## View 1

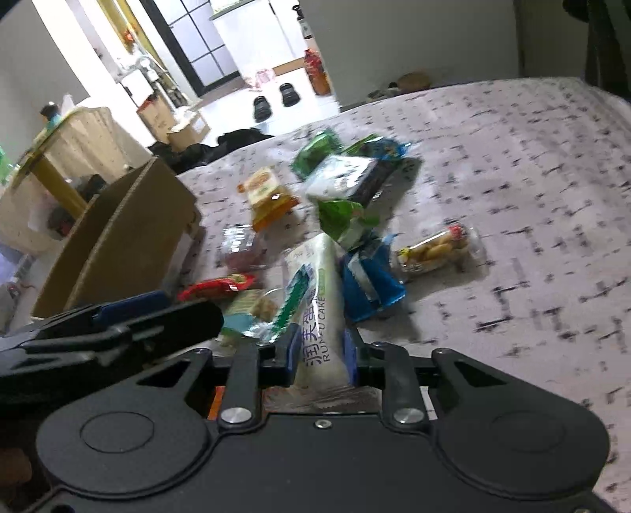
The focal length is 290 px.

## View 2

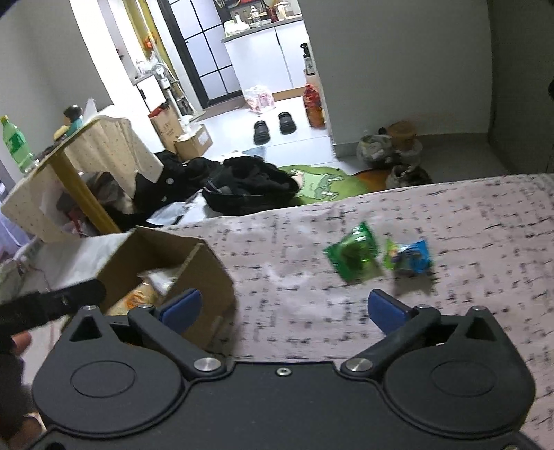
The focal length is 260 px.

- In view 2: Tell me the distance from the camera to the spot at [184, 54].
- 233.3 centimeters.
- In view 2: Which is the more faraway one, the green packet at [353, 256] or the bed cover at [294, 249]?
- The bed cover.
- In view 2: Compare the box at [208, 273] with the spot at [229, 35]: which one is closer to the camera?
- The box at [208, 273].
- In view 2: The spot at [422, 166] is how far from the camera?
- 105.3 centimeters.
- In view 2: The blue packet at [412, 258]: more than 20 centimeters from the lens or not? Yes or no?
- Yes.
